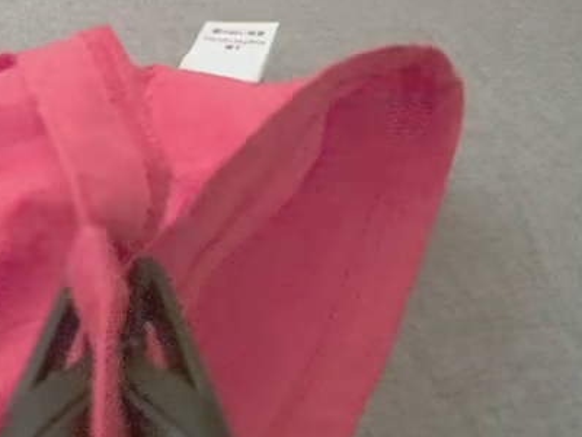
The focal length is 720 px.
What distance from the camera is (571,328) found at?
205 mm

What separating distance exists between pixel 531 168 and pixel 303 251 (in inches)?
3.84

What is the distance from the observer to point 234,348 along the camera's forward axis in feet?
0.547

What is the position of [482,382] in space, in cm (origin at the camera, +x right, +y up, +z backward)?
(4.4, -3.9, -18.7)

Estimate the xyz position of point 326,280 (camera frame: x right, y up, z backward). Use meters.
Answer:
(0.008, -0.015, -0.187)

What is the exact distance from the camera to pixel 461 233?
0.222m

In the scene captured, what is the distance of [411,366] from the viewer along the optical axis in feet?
0.610

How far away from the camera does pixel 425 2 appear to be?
33.6 cm

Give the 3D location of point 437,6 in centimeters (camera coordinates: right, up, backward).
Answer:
(6.1, 9.2, -33.4)

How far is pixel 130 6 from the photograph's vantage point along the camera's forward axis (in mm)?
300

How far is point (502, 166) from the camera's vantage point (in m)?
0.248

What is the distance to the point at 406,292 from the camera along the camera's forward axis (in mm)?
195

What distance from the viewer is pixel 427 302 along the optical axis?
0.201m

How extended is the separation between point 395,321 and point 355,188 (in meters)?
0.038
